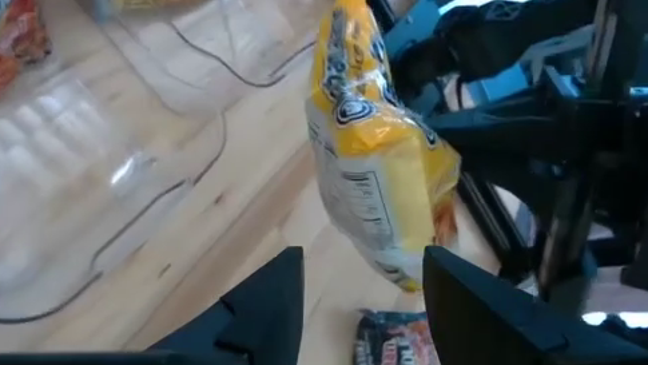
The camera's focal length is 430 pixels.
| pixel (194, 268) depth | 361 millimetres. |
| pixel (84, 102) depth from viewpoint | 325 millimetres. |
| sensor-to-pixel (130, 111) distance | 349 millimetres. |
| camera-to-pixel (412, 250) distance | 159 millimetres. |
